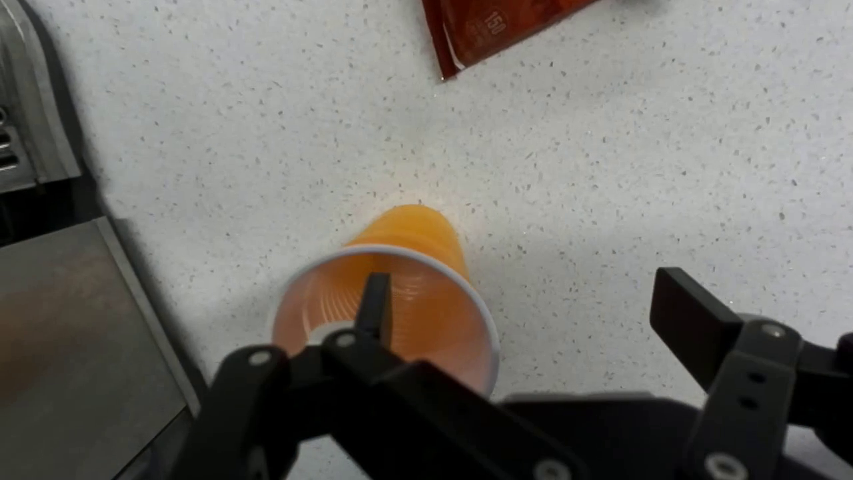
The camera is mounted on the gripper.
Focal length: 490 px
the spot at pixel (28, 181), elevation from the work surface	2 inches
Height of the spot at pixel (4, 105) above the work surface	2 inches
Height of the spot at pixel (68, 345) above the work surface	4 inches
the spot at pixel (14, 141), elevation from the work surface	2 inches
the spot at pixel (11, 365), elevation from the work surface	5 inches
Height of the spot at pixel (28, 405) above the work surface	5 inches
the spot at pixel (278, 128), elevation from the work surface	0 inches
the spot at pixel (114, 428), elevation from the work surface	4 inches
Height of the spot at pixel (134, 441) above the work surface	4 inches
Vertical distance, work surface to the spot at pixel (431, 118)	0 inches
